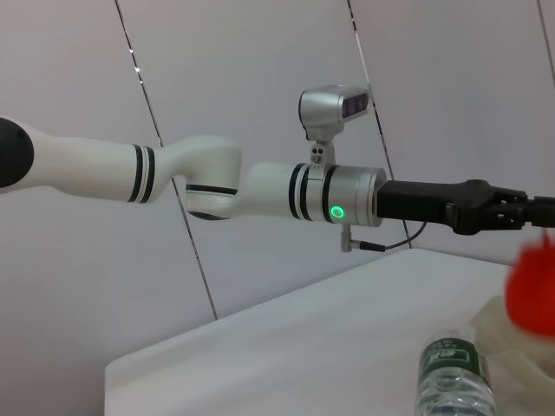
I want to know how far the surface at (410, 274) is from the camera. Reply in plain English. The distance between the lens and the surface at (410, 274) is 882 millimeters.
Between the surface at (311, 105) and the surface at (514, 110), which is further from where the shot was taken? Reply in plain English. In this photo, of the surface at (514, 110) and the surface at (311, 105), the more distant one is the surface at (514, 110).
Length of the straight line joining the surface at (454, 366) and the surface at (514, 110)? Reply in plain English. The surface at (514, 110) lies at a distance from the surface at (454, 366) of about 409 millimeters.
which is deeper the surface at (404, 311) or the surface at (358, 158)
Reply in plain English. From the camera's viewpoint, the farther of the surface at (404, 311) and the surface at (358, 158) is the surface at (358, 158).
What's the depth to the surface at (454, 366)? Reply in plain English. From the lens, the surface at (454, 366) is about 423 millimeters away.
